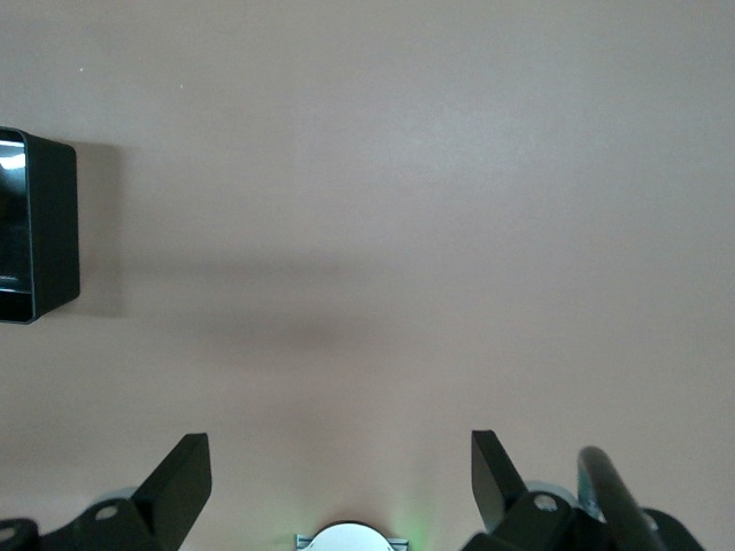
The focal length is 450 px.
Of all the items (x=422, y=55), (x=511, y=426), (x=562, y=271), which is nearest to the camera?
(x=422, y=55)

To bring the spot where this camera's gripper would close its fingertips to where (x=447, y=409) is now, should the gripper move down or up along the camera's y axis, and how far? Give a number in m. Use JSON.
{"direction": "down", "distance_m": 0.143}

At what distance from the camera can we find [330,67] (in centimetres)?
59.3

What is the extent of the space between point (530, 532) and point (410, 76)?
0.594 m

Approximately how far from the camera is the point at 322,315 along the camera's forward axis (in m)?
0.659

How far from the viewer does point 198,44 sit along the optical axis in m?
0.593

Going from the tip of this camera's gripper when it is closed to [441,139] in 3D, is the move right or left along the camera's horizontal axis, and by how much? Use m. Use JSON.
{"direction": "right", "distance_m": 0.108}

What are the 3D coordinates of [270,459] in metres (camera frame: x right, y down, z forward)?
(-0.160, 0.292, 0.707)

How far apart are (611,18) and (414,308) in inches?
18.22

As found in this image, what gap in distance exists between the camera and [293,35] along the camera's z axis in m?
0.587

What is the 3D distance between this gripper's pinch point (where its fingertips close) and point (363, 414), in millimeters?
545

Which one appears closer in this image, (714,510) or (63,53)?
(63,53)

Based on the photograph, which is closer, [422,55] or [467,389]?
[422,55]

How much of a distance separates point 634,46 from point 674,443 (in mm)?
583

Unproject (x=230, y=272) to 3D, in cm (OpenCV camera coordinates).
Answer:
(-20.5, -0.7, 65.1)

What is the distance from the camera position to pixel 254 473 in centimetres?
71.3

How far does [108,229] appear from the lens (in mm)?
644

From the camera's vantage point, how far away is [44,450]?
716 millimetres

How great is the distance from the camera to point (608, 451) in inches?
27.00

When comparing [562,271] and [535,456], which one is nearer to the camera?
[562,271]

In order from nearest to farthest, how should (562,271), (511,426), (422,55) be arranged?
(422,55)
(562,271)
(511,426)

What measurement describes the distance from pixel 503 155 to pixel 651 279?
28.1 cm

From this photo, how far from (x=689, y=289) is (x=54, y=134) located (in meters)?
0.932

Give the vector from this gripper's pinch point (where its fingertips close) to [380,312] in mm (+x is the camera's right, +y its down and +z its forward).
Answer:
(26, -8, 491)

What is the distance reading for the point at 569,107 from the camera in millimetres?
594

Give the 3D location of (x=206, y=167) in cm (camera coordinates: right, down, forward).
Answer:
(-23.1, -15.5, 62.3)

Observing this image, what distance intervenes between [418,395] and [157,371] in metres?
0.404
